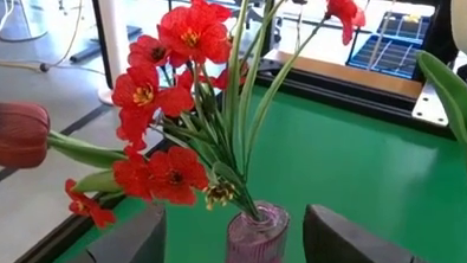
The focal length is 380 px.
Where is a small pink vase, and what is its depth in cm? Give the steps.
Location: (257, 245)
Endpoints: (227, 242), (284, 247)
Size in the image = √((284 - 227)² + (247 - 242)²) = 57 px
Actual size ≈ 5.7 cm
Distance = focal length · actual size / size in the image = 380 · 5.7 / 57 = 38.0 cm
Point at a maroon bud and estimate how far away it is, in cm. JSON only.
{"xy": [6, 134], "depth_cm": 20.5}
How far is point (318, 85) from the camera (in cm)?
70.3
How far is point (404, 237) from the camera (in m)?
0.43
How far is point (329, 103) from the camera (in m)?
0.66
